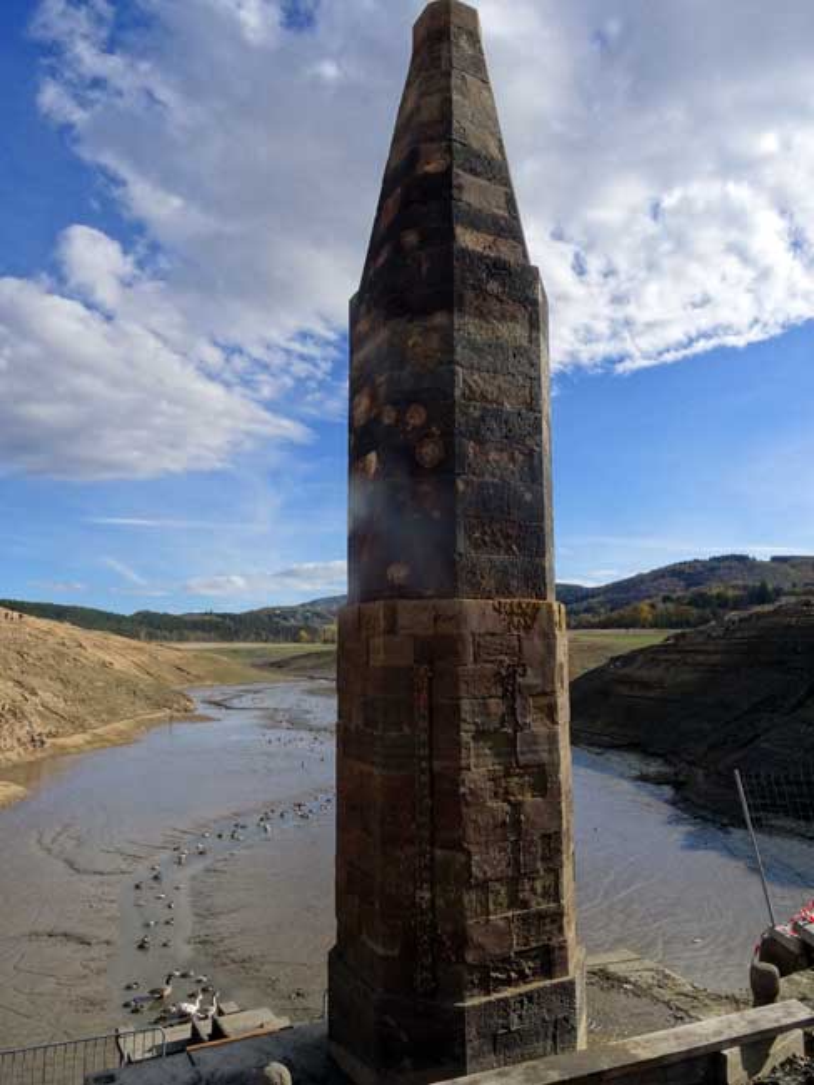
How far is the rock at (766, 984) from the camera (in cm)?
650.4
